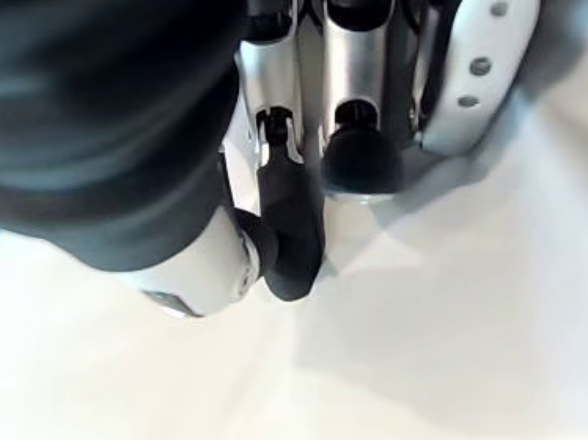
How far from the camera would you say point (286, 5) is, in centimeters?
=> Approximately 12.3 centimeters.
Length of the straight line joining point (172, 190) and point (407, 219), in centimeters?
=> 9.5 centimeters
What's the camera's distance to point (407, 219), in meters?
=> Its depth is about 0.153 meters.
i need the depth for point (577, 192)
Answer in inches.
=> Roughly 4.6 inches.
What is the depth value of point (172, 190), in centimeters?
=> Approximately 7.4 centimeters.
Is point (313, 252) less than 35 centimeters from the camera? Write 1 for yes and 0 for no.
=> 1
